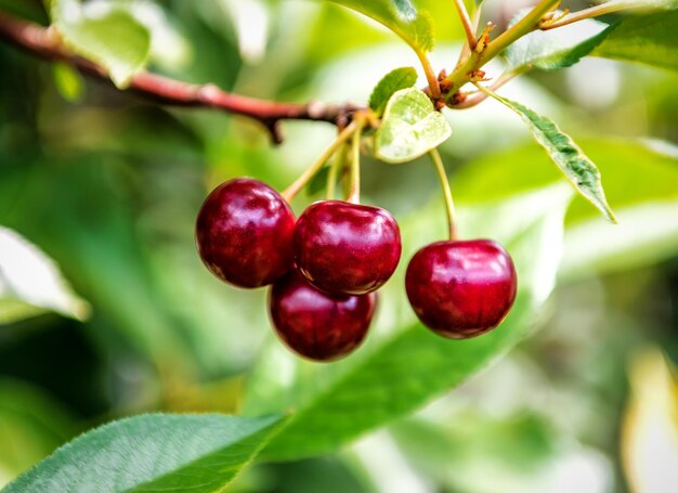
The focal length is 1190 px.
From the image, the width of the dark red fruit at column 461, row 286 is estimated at 2.1 centimeters.
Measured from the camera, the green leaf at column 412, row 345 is 29.1 centimeters away.
